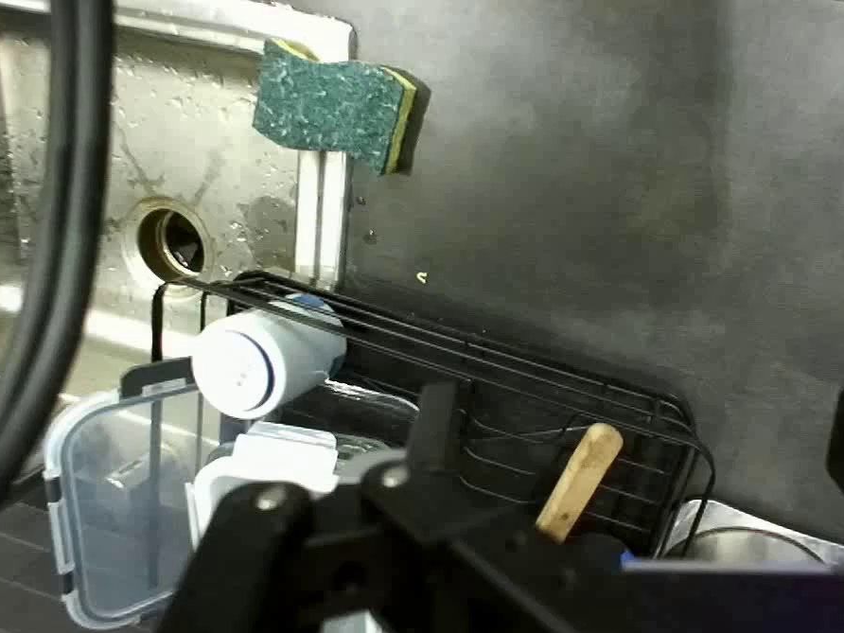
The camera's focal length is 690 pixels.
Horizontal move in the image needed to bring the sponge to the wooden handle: right.
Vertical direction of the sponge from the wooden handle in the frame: up
